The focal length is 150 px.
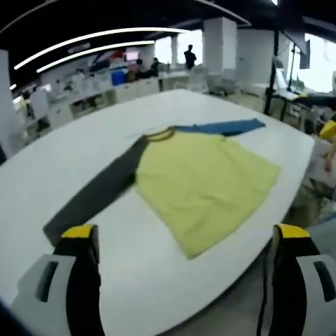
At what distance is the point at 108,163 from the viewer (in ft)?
1.496

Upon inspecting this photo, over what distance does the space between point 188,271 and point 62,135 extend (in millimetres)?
917

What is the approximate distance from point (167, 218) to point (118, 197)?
0.137 metres

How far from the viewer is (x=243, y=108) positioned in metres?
0.782

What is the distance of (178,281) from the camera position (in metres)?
0.194

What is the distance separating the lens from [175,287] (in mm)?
186

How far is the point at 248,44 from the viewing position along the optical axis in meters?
2.995

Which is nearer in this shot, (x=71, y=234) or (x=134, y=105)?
(x=71, y=234)

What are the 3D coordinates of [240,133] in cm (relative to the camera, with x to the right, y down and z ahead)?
(29.3, -14.1, 54.3)

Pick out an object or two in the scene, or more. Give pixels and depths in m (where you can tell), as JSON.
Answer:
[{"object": "raglan shirt", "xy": [196, 178], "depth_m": 0.372}, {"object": "white table", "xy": [38, 182]}]

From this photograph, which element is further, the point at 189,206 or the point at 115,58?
the point at 115,58

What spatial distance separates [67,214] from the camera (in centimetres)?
30.6

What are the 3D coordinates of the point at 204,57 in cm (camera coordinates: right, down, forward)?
(104.5, -343.6, 359.7)

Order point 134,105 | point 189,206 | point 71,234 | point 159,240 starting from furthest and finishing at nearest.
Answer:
point 134,105 → point 189,206 → point 159,240 → point 71,234

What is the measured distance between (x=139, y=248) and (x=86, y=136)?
610mm

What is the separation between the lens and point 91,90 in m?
1.899

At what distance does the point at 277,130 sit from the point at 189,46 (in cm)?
461.9

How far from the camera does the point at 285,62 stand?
8.006 ft
